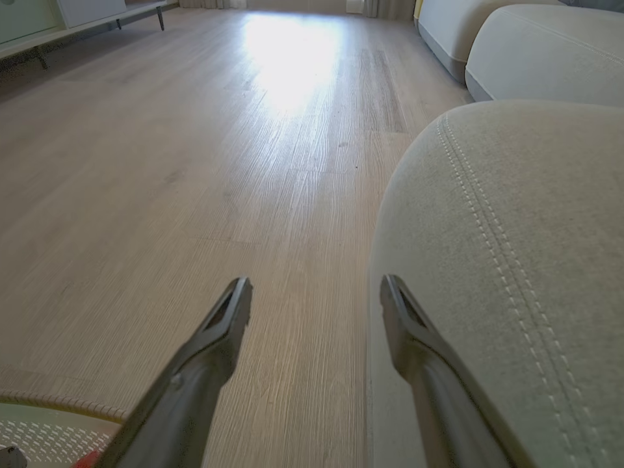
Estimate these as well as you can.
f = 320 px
Which is the closer of the two, the surface at [395, 234] or the seat located at [580, 260]?

the seat located at [580, 260]

The surface at [247, 404] and the surface at [459, 342]: which is further from the camera?

the surface at [247, 404]

From this vantage point, how far off is the surface at [195, 82]? Roughly is fine. Write numbers in words.

one hundred forty centimetres

Which is at a greater distance from the camera, the surface at [262, 84] or the surface at [509, 250]?

the surface at [262, 84]

Estimate how far from the lens the surface at [36, 23] is. Roughly is fine. Write numbers in words.

one hundred twenty-two centimetres

